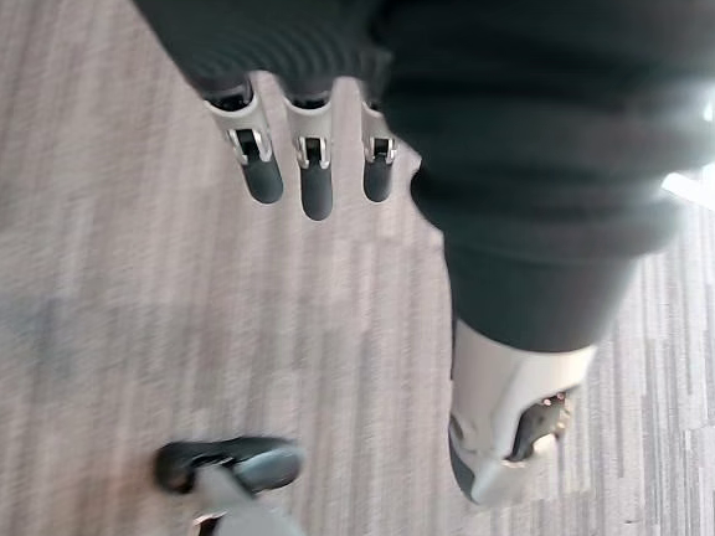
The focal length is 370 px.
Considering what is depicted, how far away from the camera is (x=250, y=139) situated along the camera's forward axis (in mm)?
147

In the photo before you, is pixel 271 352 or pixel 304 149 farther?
pixel 271 352

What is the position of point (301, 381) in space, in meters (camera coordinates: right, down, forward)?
(-0.086, 0.175, 0.577)

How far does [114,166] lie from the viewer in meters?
0.519

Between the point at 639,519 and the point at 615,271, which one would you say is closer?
the point at 615,271

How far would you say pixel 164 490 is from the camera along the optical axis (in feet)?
1.637

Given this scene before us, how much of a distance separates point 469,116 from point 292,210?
55.4 centimetres

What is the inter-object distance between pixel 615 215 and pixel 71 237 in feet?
1.927

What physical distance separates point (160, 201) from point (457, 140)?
0.555 metres

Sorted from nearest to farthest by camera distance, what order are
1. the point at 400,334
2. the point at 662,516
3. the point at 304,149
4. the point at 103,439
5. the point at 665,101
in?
1. the point at 665,101
2. the point at 304,149
3. the point at 103,439
4. the point at 400,334
5. the point at 662,516

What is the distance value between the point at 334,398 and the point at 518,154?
1.905ft

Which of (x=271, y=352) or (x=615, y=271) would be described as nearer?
(x=615, y=271)

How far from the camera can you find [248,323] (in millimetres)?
562

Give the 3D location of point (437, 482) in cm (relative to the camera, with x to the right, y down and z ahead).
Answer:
(14.2, 38.0, 64.6)

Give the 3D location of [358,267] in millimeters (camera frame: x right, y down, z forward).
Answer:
(2, -1, 628)

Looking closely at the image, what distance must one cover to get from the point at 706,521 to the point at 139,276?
1432mm

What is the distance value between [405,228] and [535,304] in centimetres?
59.5

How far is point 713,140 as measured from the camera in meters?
0.071

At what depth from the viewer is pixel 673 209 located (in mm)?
69

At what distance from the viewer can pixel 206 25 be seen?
0.076 metres

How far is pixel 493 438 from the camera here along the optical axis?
107 millimetres

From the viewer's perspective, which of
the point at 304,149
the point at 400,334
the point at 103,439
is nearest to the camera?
the point at 304,149

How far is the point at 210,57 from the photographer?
0.275ft
